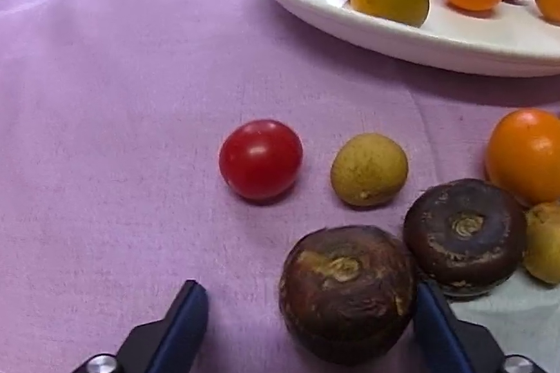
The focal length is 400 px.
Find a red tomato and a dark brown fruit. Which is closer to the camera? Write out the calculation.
Red tomato: pixel (258, 159), depth ≈ 13.4 cm
Dark brown fruit: pixel (348, 281), depth ≈ 10.6 cm
Depths: 10.6 < 13.4
Closer: dark brown fruit
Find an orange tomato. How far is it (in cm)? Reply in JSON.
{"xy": [534, 159], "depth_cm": 12.4}
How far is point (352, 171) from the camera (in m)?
0.134
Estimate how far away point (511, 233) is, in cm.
11.5
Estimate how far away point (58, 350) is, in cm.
11.0
